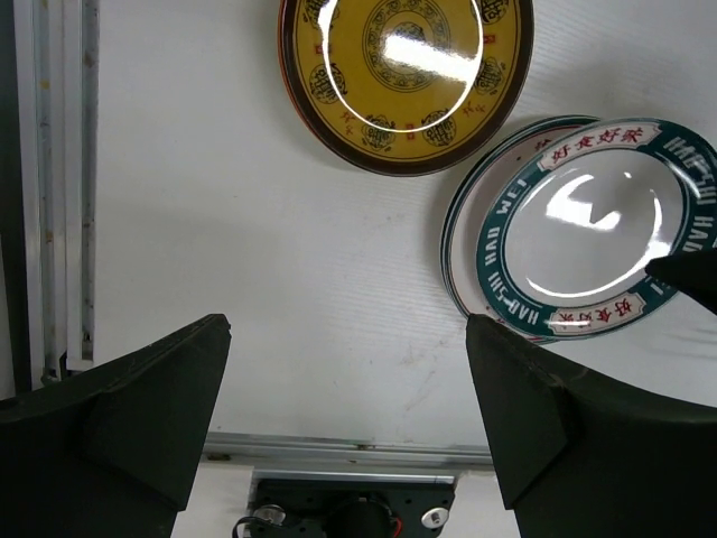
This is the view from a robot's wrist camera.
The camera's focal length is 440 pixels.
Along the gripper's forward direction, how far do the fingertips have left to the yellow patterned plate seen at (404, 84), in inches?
7.1in.
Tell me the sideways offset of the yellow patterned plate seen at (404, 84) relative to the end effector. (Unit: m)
Right 0.033m.
